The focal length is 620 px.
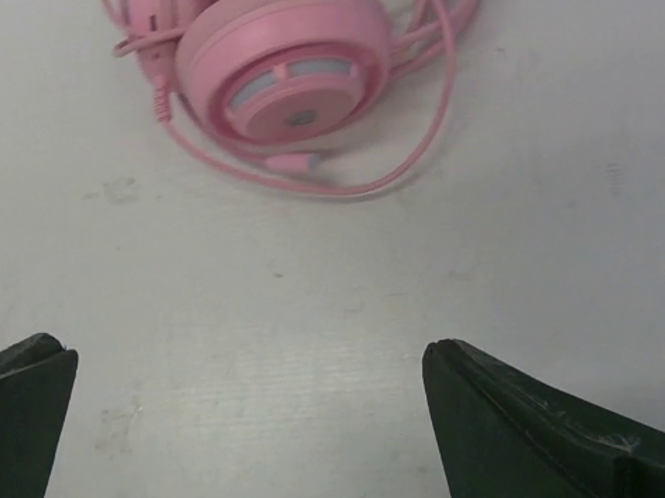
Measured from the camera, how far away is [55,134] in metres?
0.393

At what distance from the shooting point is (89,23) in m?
0.411

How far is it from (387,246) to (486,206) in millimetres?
54

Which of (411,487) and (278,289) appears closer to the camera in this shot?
(411,487)

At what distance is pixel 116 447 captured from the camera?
1.094ft

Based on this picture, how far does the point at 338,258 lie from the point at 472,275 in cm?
7.0

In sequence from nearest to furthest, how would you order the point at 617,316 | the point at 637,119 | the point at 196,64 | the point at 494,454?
1. the point at 494,454
2. the point at 196,64
3. the point at 617,316
4. the point at 637,119

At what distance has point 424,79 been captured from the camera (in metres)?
0.355

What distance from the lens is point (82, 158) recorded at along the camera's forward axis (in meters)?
0.385

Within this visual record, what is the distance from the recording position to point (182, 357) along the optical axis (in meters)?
0.340

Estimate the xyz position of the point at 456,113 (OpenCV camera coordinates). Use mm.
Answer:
(66, -73, 347)

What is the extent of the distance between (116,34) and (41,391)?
340 mm

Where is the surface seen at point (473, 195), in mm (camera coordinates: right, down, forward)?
(73, -28, 335)

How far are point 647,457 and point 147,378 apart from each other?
0.999 feet

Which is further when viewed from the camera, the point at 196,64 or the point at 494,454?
the point at 196,64

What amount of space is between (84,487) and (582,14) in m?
0.379

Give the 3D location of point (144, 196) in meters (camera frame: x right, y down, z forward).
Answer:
(-0.116, -0.032, 0.370)

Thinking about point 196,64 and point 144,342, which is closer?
point 196,64

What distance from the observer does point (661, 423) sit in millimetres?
293

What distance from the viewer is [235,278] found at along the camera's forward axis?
0.346 m

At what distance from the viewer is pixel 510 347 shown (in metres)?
0.312

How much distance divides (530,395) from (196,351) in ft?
0.857

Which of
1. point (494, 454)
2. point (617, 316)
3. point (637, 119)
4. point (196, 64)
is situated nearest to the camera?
point (494, 454)
